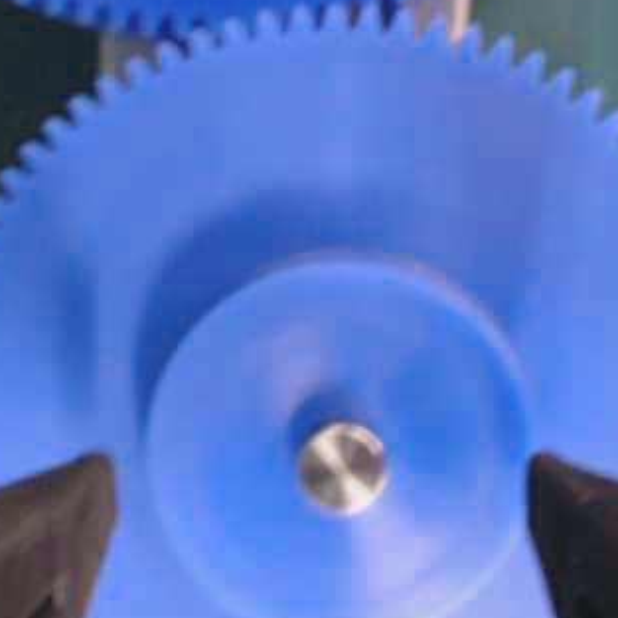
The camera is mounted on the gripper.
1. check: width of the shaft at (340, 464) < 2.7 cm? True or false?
True
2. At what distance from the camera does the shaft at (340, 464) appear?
173 mm or so.
